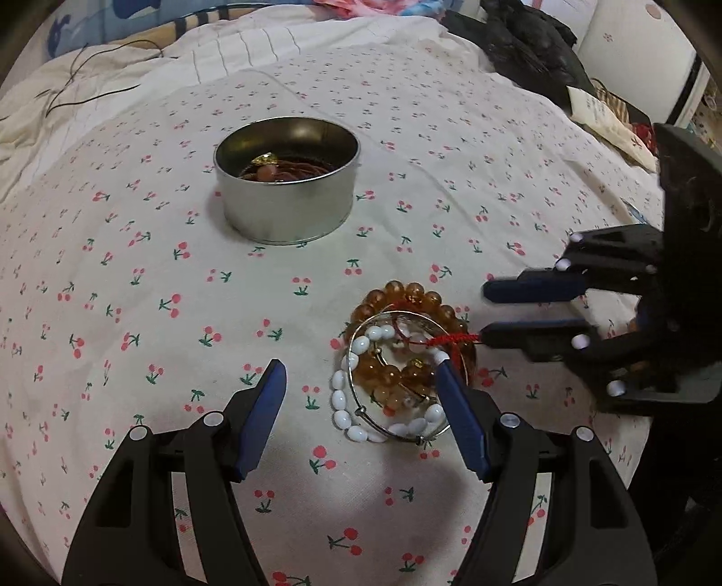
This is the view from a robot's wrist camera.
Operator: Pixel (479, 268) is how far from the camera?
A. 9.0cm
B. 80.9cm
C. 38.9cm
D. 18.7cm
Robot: D
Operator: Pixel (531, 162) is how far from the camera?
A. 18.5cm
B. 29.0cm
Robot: B
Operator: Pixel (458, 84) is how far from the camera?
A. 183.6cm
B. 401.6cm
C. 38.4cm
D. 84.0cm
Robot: C
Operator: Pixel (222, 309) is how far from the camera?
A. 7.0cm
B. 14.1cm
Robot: B
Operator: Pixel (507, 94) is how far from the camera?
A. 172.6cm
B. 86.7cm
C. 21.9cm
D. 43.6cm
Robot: D
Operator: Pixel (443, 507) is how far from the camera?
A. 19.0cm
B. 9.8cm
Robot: B
